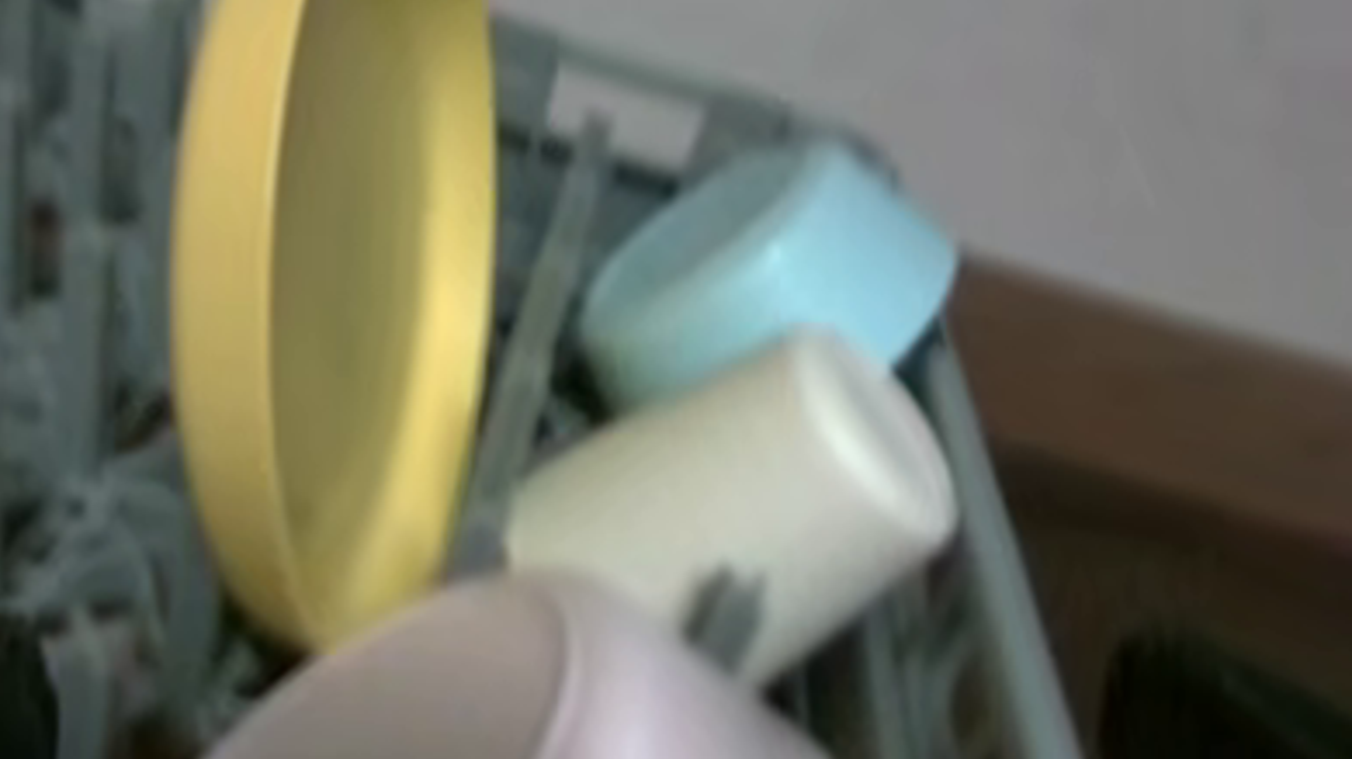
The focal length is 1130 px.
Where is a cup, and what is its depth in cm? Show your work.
Position in the image: (771, 476)
Endpoints: (664, 403), (814, 648)
Apparent size = sqrt((814 - 664)^2 + (648 - 403)^2) = 287 px
True size: about 6.2 cm
Depth = focal length * true size / apparent size = 1130 * 6.2 / 287 = 24.4 cm
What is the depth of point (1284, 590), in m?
0.432
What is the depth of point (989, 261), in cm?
62.4
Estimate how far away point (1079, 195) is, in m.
0.603
